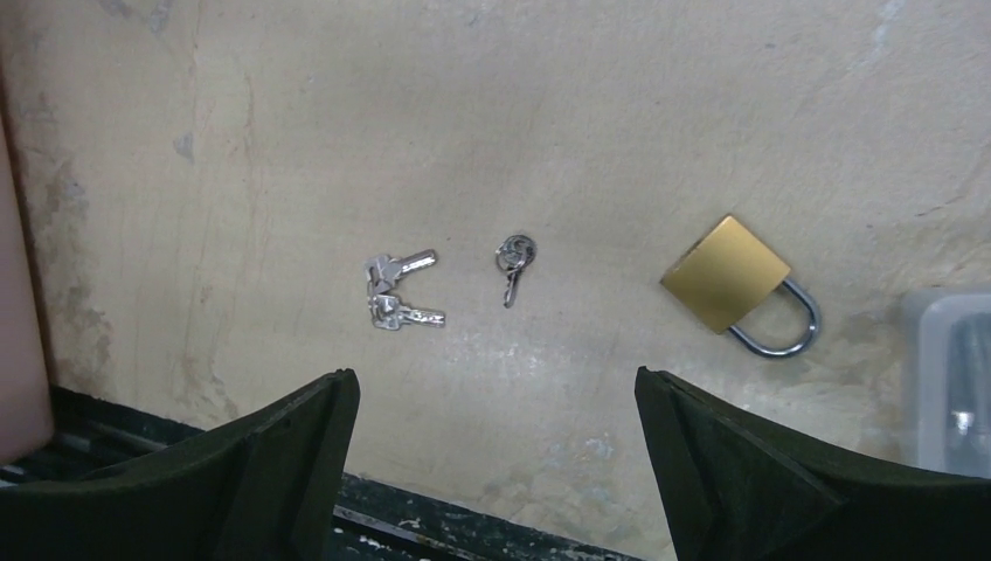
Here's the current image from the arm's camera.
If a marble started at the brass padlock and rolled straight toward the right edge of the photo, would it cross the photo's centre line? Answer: No
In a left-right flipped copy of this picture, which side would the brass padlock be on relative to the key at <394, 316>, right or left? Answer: Left
